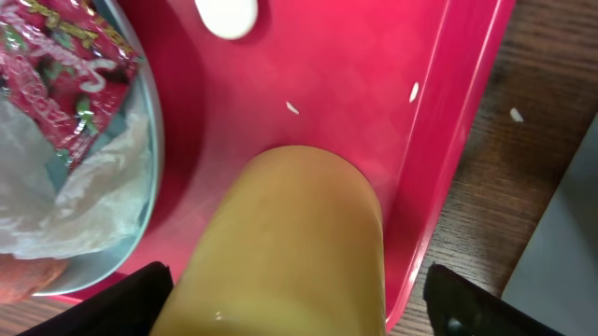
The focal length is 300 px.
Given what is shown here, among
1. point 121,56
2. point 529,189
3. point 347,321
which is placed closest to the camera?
point 347,321

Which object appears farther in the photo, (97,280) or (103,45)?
(97,280)

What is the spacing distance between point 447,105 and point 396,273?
7.3 centimetres

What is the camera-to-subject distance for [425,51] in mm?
111

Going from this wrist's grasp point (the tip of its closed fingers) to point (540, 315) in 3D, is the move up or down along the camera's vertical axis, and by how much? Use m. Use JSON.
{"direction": "down", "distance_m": 0.025}

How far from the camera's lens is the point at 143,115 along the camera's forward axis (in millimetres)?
110

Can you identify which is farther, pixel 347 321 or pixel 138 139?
pixel 138 139

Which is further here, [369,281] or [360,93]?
[360,93]

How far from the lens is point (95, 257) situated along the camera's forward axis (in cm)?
14.1

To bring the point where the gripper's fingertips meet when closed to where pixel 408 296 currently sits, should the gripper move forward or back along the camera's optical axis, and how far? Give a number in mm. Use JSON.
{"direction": "forward", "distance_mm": 35}

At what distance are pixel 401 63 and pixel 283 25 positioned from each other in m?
0.047

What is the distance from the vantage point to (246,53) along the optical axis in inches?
4.76

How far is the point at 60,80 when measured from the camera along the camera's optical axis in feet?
0.362

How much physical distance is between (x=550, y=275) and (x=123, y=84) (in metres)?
0.177

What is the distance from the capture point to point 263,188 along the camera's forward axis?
3.94 inches

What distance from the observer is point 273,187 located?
99 millimetres

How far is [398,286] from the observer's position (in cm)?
13.1

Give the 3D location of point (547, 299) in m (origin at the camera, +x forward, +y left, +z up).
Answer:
(0.120, -0.100, -0.053)

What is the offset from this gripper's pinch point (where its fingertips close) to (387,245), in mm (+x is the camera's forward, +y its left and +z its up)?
(42, -41, 0)

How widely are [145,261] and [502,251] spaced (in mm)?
178

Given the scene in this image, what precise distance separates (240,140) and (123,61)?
0.052 metres

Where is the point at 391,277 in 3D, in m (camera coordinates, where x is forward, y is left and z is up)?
(0.135, -0.043, -0.049)

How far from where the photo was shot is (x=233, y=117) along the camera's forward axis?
5.13 inches

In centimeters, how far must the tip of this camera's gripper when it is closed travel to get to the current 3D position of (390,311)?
6.5

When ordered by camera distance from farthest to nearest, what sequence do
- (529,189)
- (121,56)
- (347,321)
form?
(529,189), (121,56), (347,321)

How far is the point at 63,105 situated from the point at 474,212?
0.559ft

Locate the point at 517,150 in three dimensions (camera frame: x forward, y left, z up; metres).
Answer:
(0.121, -0.089, 0.007)
